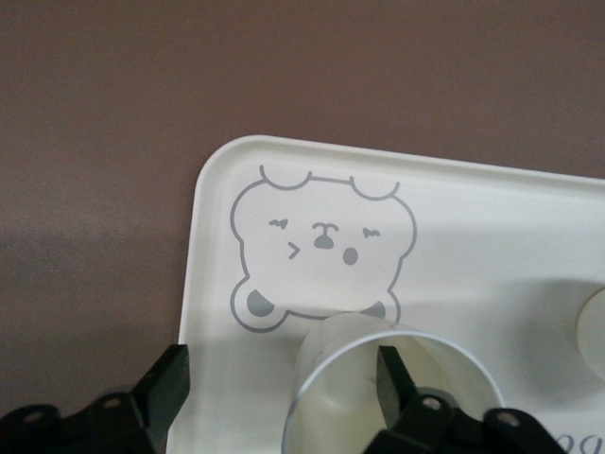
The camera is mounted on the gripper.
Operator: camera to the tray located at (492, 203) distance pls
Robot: approx. 211 mm
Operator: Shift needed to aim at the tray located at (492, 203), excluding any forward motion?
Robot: right: 119 mm / up: 74 mm
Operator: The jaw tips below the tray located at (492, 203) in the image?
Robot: yes
